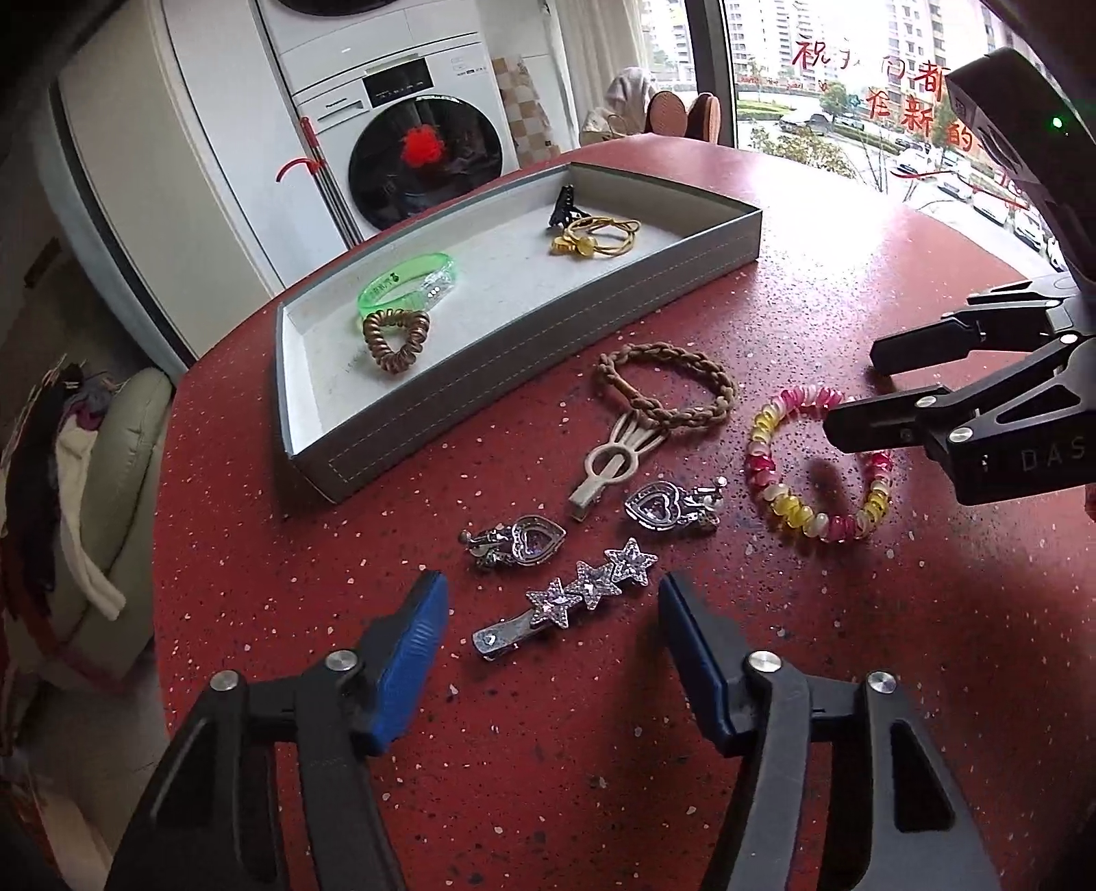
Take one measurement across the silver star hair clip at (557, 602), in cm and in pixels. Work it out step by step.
Physical size ≈ 6.2 cm
Edge pixels: (475, 647), (649, 553)
Size in the image = √((649 - 475)² + (647 - 553)²) = 198 px
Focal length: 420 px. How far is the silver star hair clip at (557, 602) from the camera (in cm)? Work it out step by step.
Distance from the camera = focal length × physical size / size in the image = 420 × 6.2 / 198 = 13.2 cm
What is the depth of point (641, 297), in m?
0.195
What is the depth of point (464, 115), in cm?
92.6
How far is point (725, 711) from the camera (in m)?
0.064
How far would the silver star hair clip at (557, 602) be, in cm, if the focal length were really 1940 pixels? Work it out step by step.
Distance from the camera = focal length × physical size / size in the image = 1940 × 6.2 / 198 = 60.7 cm
